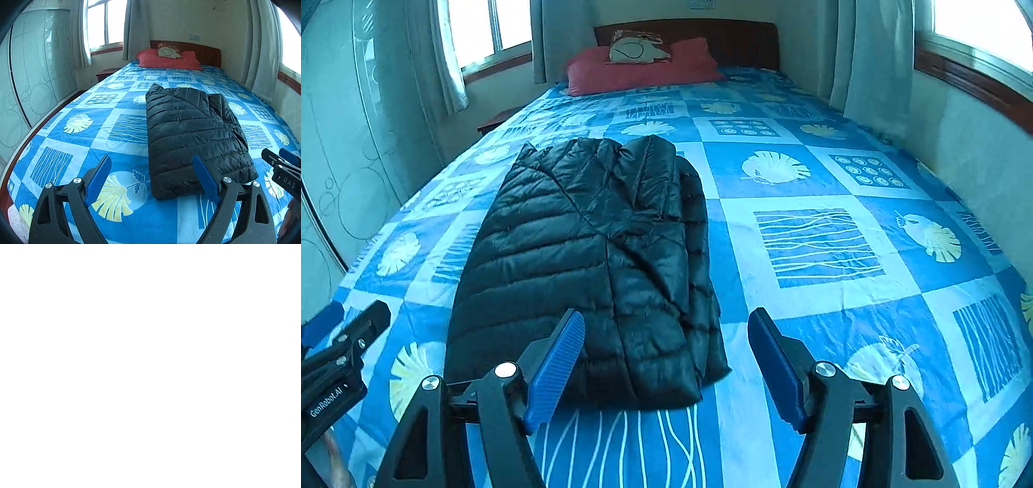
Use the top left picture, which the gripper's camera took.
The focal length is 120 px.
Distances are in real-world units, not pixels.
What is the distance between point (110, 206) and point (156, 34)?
78.90 inches

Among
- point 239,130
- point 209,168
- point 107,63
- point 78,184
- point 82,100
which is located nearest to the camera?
point 78,184

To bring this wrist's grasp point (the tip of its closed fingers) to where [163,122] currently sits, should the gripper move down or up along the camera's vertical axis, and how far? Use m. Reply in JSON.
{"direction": "up", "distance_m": 0.041}

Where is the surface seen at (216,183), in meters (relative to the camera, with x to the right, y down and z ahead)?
(0.046, 0.041, 0.065)

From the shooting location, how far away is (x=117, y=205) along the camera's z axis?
15.5 cm

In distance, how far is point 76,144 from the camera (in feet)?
0.861

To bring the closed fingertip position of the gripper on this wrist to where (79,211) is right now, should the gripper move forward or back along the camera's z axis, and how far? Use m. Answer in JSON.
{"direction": "back", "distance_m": 0.091}

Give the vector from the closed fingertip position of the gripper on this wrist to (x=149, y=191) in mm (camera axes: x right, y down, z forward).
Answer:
(-4, 84, 52)

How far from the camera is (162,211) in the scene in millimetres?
151

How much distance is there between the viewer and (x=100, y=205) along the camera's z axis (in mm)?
151

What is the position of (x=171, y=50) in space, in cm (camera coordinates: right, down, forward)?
(25.6, -99.2, 126.8)

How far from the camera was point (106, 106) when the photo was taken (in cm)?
42.4

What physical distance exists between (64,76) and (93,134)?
2.222 metres

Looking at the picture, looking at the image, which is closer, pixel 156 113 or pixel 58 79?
pixel 156 113

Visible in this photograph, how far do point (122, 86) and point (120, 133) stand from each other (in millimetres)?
448

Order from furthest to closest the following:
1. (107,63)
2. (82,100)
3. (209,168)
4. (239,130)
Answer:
(107,63)
(82,100)
(239,130)
(209,168)

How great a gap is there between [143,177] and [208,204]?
136mm

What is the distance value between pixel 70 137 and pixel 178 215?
336mm

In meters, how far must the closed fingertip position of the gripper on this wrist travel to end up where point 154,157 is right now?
0.068

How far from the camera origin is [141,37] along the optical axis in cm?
137.0

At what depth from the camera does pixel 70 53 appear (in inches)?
59.89

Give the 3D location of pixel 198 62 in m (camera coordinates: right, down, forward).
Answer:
(0.635, -0.862, 1.311)

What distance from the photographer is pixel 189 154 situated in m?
0.182

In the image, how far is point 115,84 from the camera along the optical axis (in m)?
0.691

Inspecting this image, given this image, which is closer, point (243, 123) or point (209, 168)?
point (209, 168)

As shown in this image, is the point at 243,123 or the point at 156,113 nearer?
the point at 156,113

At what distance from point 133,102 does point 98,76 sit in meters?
1.509
